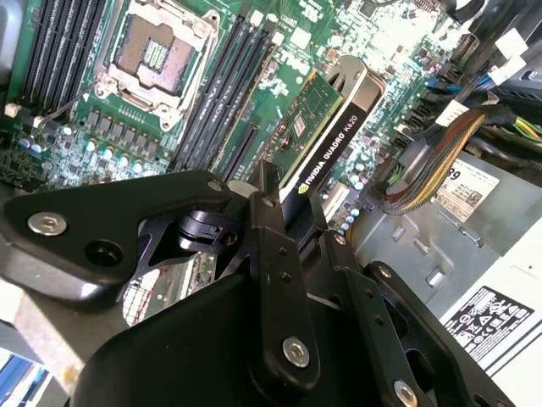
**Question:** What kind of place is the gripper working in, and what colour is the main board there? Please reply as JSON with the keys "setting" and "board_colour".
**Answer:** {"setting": "inside an opened computer", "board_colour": "green"}

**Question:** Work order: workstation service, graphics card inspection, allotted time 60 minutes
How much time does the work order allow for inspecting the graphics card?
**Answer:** The work order allows 60 minutes.

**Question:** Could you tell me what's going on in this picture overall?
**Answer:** A black robotic gripper is reaching into the inside of a computer, over a green motherboard. An NVIDIA Quadro K620 graphics card sits on the board near the gripper's fingers, with memory slots and a processor socket beyond it. A bundle of coloured cables and some metal panels with printed labels are on the right.

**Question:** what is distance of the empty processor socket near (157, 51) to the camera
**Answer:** Approximately 260 mm.

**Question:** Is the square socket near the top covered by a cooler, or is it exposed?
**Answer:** Exposed, with no cooler

